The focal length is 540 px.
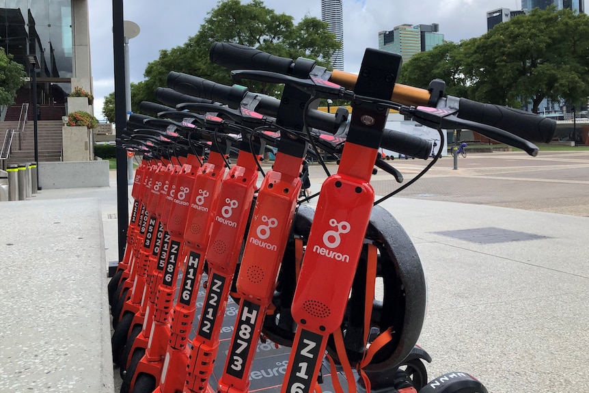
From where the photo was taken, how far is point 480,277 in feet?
17.1

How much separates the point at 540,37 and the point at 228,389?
45.1 metres

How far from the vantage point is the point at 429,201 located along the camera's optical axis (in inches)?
466

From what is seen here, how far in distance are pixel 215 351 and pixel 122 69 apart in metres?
3.19

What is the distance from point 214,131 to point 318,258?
3.06 ft

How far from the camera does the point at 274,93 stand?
21.1 metres

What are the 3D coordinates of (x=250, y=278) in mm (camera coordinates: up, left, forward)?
(-268, 144, 1760)

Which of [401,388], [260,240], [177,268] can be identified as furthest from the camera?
[177,268]

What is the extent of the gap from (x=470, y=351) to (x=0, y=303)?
8.71 ft

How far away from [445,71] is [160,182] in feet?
162

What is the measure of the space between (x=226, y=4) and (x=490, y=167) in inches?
626

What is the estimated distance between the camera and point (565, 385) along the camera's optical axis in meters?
2.90

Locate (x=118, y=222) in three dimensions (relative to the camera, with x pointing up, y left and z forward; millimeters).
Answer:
(-235, 1593, 4875)

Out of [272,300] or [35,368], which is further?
[272,300]

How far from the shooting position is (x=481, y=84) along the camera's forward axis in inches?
1698

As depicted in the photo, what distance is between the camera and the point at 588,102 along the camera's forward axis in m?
48.6

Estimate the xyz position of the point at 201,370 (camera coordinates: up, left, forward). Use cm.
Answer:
(-69, 37, 212)

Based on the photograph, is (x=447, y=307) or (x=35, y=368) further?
(x=447, y=307)

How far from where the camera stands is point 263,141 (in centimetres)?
206

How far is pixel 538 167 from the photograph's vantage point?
23609 millimetres

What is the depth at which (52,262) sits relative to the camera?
2885 millimetres

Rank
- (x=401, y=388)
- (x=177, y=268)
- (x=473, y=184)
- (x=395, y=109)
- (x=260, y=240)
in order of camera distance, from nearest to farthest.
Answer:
(x=395, y=109), (x=260, y=240), (x=401, y=388), (x=177, y=268), (x=473, y=184)

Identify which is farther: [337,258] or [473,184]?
[473,184]
